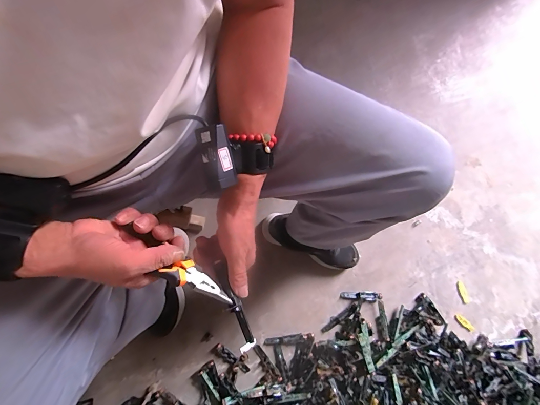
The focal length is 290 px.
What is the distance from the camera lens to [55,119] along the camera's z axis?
233 mm

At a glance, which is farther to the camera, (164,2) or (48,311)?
(48,311)

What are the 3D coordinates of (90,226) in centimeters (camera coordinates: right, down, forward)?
(-18.8, 2.5, 30.6)

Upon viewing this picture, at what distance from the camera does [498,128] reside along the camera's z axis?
890 millimetres

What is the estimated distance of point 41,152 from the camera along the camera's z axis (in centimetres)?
23.9

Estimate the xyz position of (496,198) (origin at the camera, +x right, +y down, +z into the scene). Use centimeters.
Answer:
(64.9, -1.2, 83.9)

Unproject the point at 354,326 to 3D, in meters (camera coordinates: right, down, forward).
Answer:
(0.216, 0.317, 0.749)

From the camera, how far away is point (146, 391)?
691 millimetres

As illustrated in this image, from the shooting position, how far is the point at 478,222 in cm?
82.2

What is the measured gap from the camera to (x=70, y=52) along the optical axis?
20.3 centimetres

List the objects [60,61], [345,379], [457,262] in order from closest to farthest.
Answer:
1. [60,61]
2. [345,379]
3. [457,262]

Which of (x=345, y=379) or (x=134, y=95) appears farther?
(x=345, y=379)

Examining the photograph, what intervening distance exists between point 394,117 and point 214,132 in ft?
0.708

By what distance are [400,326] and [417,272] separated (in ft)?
0.484

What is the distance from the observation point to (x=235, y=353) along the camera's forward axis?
28.59 inches

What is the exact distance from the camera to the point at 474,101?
2.937 feet

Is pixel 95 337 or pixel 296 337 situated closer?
pixel 95 337

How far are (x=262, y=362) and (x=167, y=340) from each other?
0.794ft

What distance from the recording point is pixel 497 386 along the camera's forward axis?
2.321ft

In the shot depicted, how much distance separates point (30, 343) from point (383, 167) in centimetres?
43.6

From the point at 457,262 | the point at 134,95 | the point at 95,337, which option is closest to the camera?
the point at 134,95

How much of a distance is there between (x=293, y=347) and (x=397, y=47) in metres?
0.907

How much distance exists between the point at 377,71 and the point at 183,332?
895 mm
